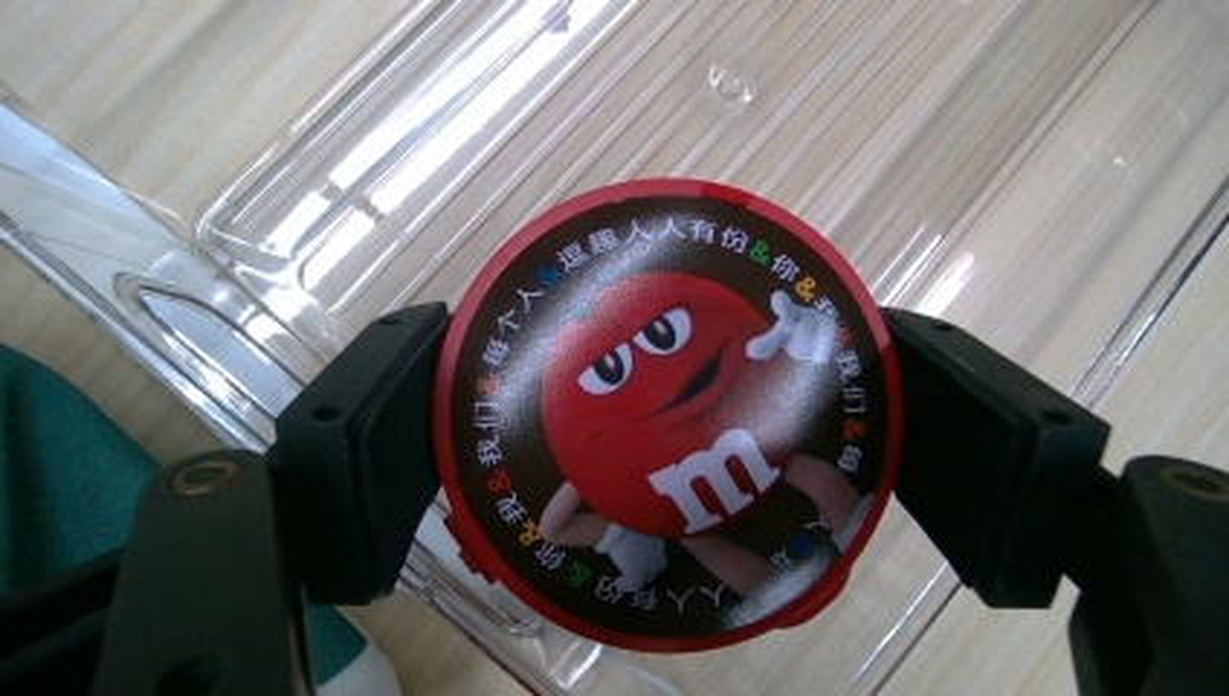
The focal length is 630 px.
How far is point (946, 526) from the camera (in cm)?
8.1
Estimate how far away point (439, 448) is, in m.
0.080
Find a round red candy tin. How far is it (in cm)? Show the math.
Position in the image: (668, 384)
Edge pixels: (668, 181), (668, 651)
Size in pixels = 651 - 181 = 470 px
True size ≈ 5.9 cm
Depth = focal length * true size / size in pixels = 630 * 5.9 / 470 = 7.9 cm
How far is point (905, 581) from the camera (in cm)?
17.2
